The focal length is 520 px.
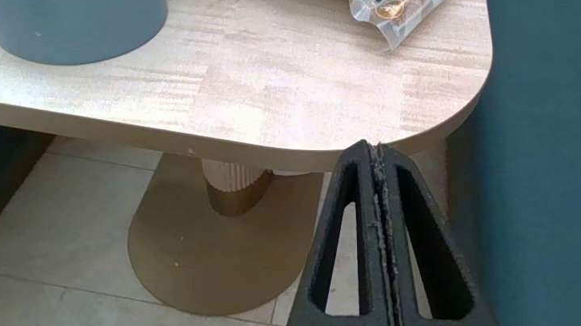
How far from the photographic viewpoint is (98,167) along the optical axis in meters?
1.184

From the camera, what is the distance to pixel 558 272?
1.856 ft

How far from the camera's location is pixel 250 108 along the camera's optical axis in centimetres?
31.9

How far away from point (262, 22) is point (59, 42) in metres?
0.135

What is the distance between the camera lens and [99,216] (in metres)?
1.098

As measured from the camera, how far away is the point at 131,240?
1.071m

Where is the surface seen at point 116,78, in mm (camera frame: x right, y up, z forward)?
(-110, 53, 336)

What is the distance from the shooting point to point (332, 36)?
0.369 m

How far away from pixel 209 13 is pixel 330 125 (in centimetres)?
14.3

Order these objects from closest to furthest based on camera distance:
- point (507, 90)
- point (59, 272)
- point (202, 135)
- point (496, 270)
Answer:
point (202, 135) → point (496, 270) → point (507, 90) → point (59, 272)

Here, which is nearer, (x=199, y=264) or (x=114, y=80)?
(x=114, y=80)

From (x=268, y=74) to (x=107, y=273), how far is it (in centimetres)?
79.8

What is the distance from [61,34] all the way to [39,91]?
0.037 meters

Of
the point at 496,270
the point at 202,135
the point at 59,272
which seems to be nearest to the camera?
the point at 202,135

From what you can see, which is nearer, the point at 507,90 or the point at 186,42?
the point at 186,42

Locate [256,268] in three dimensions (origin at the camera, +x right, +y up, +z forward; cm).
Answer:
(-6.8, -21.5, 105.4)

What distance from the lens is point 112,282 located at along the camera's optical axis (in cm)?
99.8

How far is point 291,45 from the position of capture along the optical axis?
1.186ft

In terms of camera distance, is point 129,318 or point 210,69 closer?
point 210,69

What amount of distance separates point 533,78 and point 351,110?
0.612 meters

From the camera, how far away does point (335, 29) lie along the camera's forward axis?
37.5cm

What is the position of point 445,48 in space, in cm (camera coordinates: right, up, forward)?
(10.9, 8.0, 35.7)

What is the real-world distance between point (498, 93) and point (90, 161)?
0.881 metres
